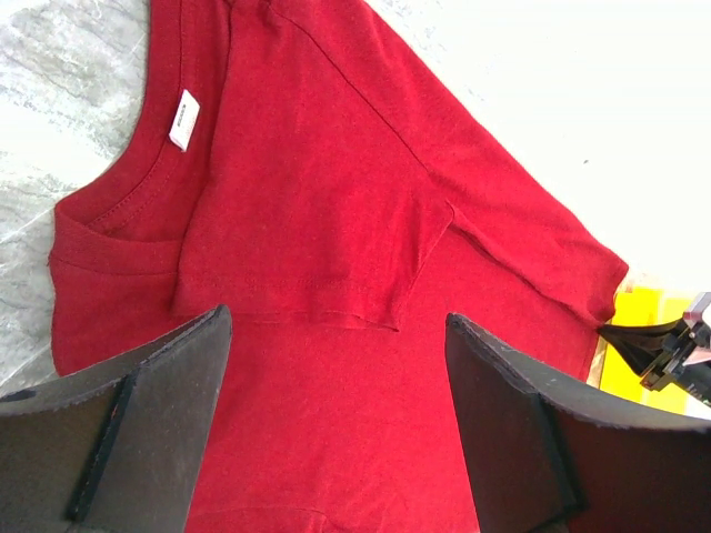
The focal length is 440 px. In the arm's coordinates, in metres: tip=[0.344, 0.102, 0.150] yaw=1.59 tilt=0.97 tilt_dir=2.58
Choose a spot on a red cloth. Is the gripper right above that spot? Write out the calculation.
Red cloth: at (339, 204)
Spot straight below the gripper: (205, 278)
Offset right in the image ~ 0.096 m
Offset up in the image ~ 0.044 m
Image right, in the arm's axes = (cos(yaw), sin(yaw)) = (cos(1.59), sin(1.59)) = (-0.019, 1.000)
Image up, in the arm's axes = (-sin(yaw), cos(yaw)) = (-1.000, -0.019)
Move = offset right * image right + offset up * image up = 0.096 * (-0.019, 1.000) + 0.044 * (-1.000, -0.019) = (-0.046, 0.095) m
Goal = tip + move = (0.344, 0.102) + (-0.046, 0.095) = (0.298, 0.197) m
Distance to move = sqrt((-0.046)**2 + 0.095**2) = 0.106 m
Lined up (within 0.02 m)? 0.106 >= 0.02, so no
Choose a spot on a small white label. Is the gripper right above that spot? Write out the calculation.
Small white label: at (183, 122)
Spot straight below the gripper: (205, 278)
Offset right in the image ~ -0.011 m
Offset up in the image ~ 0.085 m
Image right, in the arm's axes = (cos(yaw), sin(yaw)) = (cos(1.59), sin(1.59)) = (-0.019, 1.000)
Image up, in the arm's axes = (-sin(yaw), cos(yaw)) = (-1.000, -0.019)
Move = offset right * image right + offset up * image up = -0.011 * (-0.019, 1.000) + 0.085 * (-1.000, -0.019) = (-0.085, -0.013) m
Goal = tip + move = (0.344, 0.102) + (-0.085, -0.013) = (0.259, 0.089) m
Distance to move = sqrt((-0.085)**2 + (-0.013)**2) = 0.086 m
Lined up (within 0.02 m)? 0.086 >= 0.02, so no
